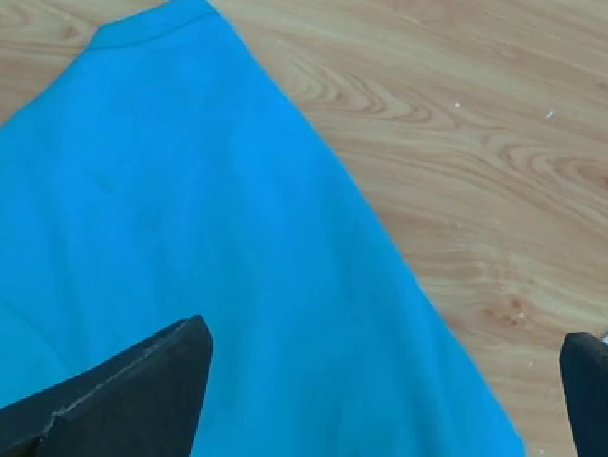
Point to a teal cloth. (Use "null" if it's out of view.)
180,269
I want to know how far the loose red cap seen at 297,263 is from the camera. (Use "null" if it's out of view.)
null
